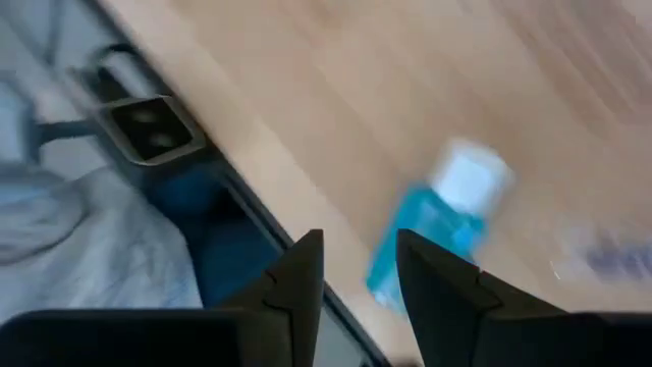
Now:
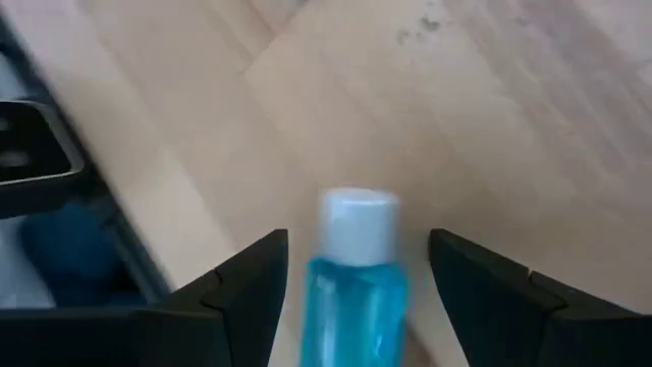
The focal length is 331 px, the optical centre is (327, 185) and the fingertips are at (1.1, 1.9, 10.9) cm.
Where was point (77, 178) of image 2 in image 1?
[200, 149]
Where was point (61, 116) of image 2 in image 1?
[177, 100]
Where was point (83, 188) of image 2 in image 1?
[203, 155]
